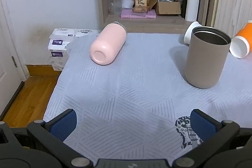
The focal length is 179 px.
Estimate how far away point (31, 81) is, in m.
1.425
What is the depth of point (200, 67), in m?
0.301
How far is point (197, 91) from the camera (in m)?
0.321
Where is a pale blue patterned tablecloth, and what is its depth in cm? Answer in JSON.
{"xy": [129, 88], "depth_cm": 32.8}
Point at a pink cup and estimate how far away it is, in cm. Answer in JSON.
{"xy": [108, 46], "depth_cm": 36.3}
